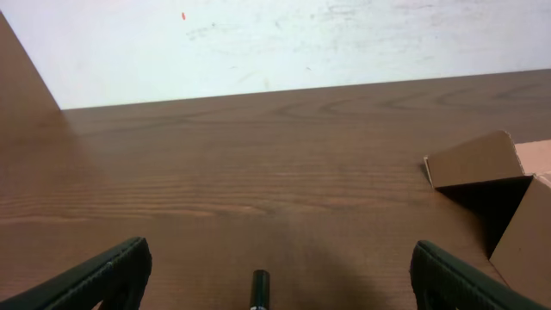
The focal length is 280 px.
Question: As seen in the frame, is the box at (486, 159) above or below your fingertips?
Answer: above

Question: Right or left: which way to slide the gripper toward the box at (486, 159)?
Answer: right

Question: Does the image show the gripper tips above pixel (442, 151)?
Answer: no

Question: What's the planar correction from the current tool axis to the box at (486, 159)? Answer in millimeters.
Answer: right: 176 millimeters, down: 33 millimeters

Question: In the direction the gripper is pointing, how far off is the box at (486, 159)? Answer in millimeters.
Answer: roughly 137 millimeters

